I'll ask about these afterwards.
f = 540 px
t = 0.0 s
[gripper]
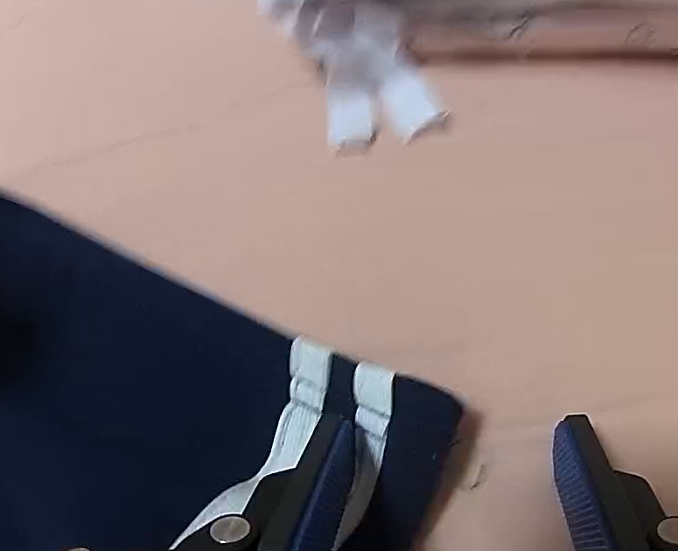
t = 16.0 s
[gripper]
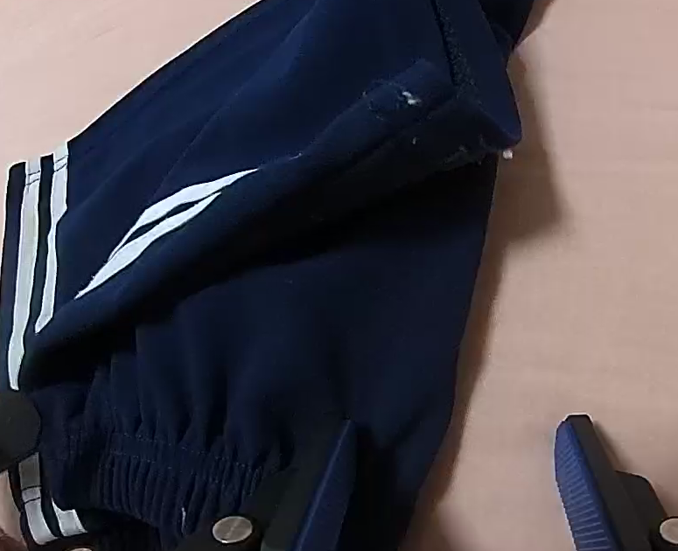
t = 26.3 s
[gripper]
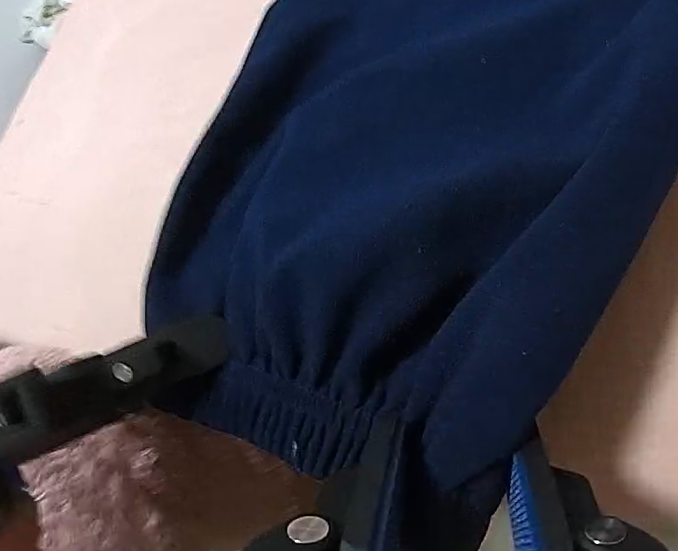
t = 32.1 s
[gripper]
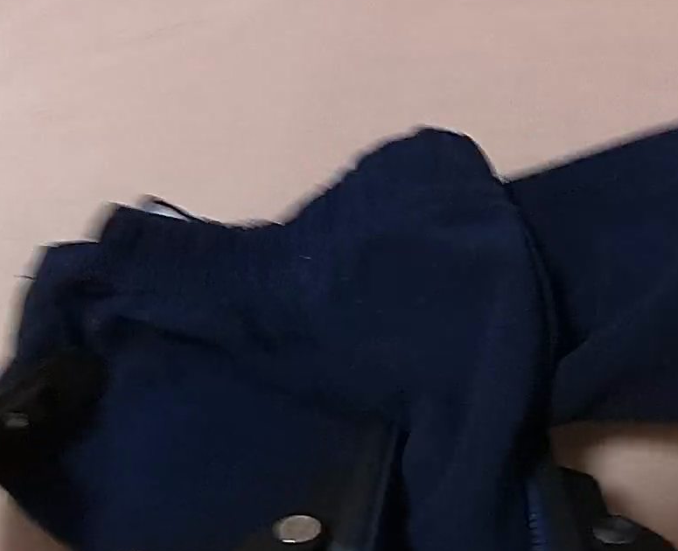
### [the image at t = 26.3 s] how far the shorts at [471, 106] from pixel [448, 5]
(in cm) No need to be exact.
5 centimetres

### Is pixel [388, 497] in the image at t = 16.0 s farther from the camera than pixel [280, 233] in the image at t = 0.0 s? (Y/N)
N

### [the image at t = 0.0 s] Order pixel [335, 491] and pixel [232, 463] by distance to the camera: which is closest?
pixel [335, 491]

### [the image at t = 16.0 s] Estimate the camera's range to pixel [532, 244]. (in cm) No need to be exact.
12 centimetres

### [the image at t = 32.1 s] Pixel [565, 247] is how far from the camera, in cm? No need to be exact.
12 centimetres

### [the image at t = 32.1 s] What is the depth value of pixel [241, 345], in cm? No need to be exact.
14 centimetres

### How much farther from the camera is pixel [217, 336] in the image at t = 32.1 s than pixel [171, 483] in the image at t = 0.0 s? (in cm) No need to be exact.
3 centimetres

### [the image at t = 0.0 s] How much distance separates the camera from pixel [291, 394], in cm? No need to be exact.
12 centimetres

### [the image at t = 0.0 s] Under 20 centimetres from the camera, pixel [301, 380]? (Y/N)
Y

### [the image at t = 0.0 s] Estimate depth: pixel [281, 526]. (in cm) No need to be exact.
8 centimetres

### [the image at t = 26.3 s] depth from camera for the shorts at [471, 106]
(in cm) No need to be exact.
15 centimetres

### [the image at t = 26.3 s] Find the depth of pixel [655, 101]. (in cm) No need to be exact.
11 centimetres

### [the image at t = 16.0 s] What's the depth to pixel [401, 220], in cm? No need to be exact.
13 centimetres

